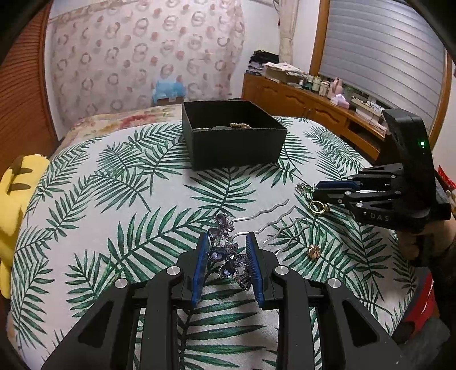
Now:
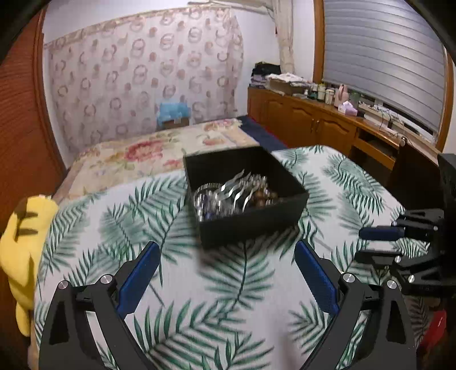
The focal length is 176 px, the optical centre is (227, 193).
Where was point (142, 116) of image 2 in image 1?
[138, 93]
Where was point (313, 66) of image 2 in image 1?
[311, 60]
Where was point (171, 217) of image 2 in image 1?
[166, 149]
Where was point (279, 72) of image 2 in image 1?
[277, 61]
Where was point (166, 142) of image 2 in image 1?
[160, 116]
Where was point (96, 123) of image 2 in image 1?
[92, 97]
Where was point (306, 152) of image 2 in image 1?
[290, 120]
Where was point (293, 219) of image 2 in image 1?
[273, 156]
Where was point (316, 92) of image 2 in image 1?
[311, 83]
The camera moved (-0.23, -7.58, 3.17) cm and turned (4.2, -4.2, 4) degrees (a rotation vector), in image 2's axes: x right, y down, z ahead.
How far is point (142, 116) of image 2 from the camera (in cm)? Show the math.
Same point in image 1: (138, 93)
Lens distortion: too large to triangulate
Estimated depth ≈ 167.3 cm
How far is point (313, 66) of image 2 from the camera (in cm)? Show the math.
Same point in image 1: (311, 60)
Lens distortion: too large to triangulate
Estimated depth ≈ 138.5 cm
